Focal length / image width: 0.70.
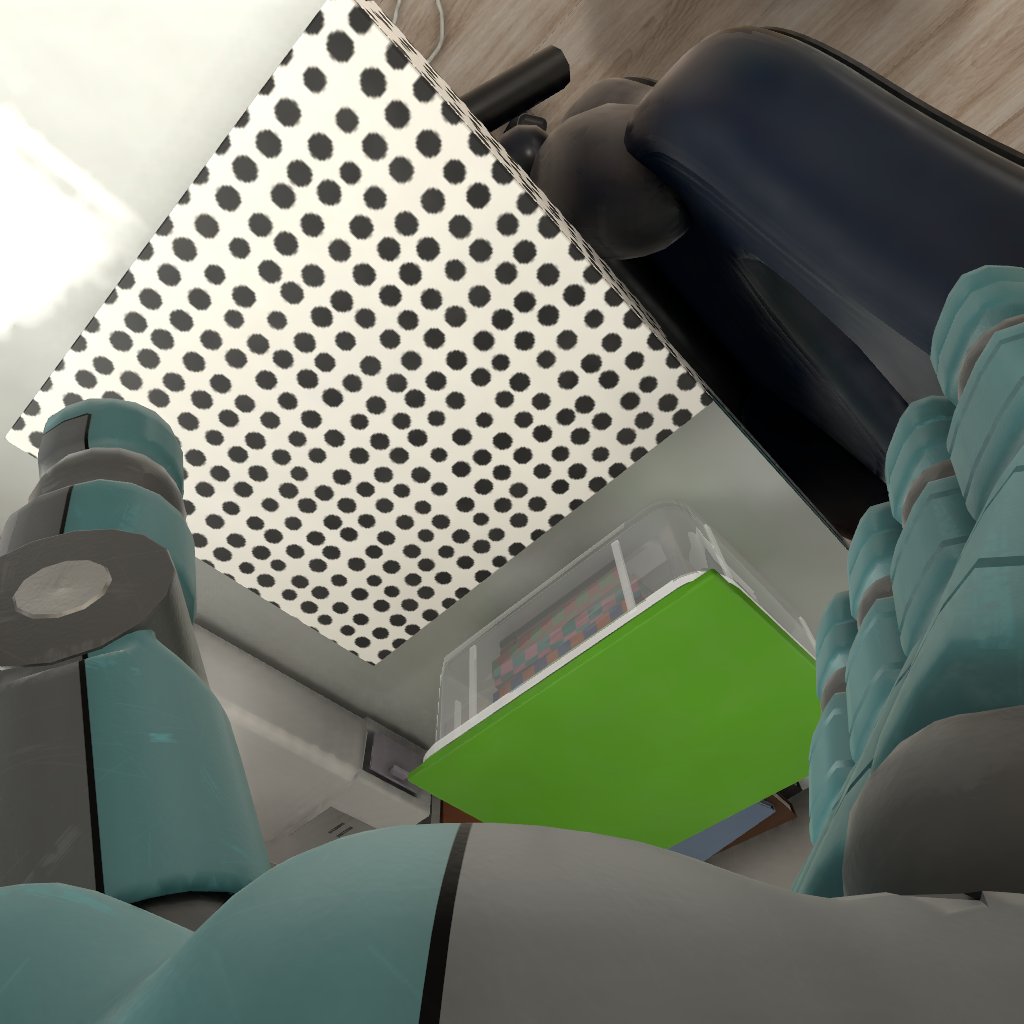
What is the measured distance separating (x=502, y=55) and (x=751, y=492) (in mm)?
811

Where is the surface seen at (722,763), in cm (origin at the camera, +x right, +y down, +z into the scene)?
(16.9, 20.2, 58.8)

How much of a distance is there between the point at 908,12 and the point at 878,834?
133.9cm

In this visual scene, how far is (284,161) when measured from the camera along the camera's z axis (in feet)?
1.067

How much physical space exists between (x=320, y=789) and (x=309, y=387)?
426 millimetres

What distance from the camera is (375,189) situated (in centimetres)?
33.4

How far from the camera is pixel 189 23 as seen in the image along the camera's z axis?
15.46 inches

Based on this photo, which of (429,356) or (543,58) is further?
(543,58)

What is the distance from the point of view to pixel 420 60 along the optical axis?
15.11 inches

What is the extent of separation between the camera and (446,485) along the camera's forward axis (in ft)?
1.403

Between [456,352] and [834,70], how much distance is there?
0.680 feet

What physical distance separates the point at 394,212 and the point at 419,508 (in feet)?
0.550

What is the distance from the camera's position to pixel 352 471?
0.419 m

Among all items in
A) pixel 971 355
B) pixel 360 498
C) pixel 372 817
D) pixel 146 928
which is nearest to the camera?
pixel 146 928

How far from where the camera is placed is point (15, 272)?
18.23 inches

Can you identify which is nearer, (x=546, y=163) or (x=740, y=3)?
(x=546, y=163)

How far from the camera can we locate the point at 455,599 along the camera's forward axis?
0.479 m

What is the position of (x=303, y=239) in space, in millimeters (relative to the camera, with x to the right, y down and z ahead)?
(-98, -128, 345)

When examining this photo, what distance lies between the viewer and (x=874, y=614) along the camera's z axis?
146 mm

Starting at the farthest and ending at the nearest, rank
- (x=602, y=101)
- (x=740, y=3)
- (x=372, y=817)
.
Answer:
(x=740, y=3) → (x=372, y=817) → (x=602, y=101)

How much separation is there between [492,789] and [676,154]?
47.5 centimetres

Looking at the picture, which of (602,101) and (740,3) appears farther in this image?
(740,3)

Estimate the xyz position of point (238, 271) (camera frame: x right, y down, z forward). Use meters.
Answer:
(-0.132, -0.116, 0.352)
